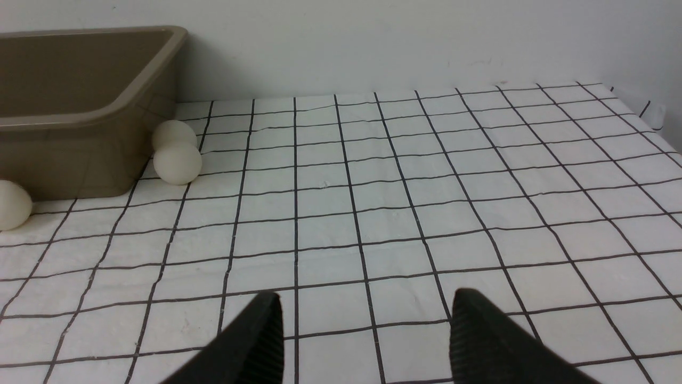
Distance to the spot at 34,259 exceeds distance to the spot at 39,345 by how much? (in mm) Roughly is fine. Answer in JSON. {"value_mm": 66}
What's the depth of the spot at 620,40 in this frame? (in mm) Roughly is fine. Answer in JSON. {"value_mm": 551}
Estimate the distance between the camera and the spot at 605,360. (in mm) Roughly is fine. Answer in JSON. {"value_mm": 273}
So how far away from us is the spot at 384,318 in this picture? (in mm) Roughly is fine. Answer in JSON. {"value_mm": 301}
How far off is the spot at 141,158 from whoever took this picture? (in mm) Roughly is fine. Answer in JSON. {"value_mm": 445}
Quick one: depth of the spot at 139,261? (in mm) Roughly is fine. Answer in JSON. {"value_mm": 353}
